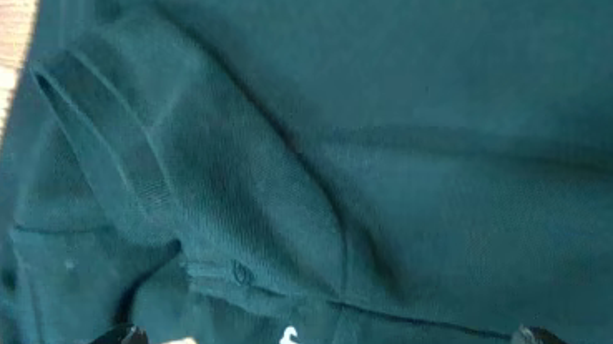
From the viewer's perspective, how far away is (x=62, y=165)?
0.216 meters

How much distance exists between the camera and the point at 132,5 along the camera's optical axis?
231mm

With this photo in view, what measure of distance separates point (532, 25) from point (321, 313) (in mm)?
120

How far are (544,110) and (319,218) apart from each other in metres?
0.082

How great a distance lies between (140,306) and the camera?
22.7 cm

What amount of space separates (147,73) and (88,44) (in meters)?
0.029

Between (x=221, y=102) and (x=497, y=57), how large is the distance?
0.328ft

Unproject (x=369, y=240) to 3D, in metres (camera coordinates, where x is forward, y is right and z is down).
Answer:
(0.190, 0.022, 0.024)

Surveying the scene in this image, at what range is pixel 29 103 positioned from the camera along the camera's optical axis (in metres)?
0.283

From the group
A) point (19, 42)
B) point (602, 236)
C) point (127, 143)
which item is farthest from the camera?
point (19, 42)

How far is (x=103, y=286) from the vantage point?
0.713 ft

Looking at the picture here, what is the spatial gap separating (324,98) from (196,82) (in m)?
0.049

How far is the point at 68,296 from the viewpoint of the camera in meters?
0.217

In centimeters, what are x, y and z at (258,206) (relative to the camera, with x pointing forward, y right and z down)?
(19.3, -1.7, 1.2)

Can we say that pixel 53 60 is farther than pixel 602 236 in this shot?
Yes

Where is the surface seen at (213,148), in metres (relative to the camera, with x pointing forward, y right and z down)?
(0.197, -0.033, -0.009)

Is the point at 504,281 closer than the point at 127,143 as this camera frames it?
Yes

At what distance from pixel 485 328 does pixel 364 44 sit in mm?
105

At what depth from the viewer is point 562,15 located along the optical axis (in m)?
0.163

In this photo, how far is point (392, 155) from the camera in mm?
187

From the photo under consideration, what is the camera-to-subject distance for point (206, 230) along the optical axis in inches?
7.50

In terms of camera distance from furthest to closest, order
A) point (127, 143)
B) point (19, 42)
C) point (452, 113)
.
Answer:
point (19, 42), point (127, 143), point (452, 113)

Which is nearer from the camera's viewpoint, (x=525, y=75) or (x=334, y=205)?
(x=525, y=75)
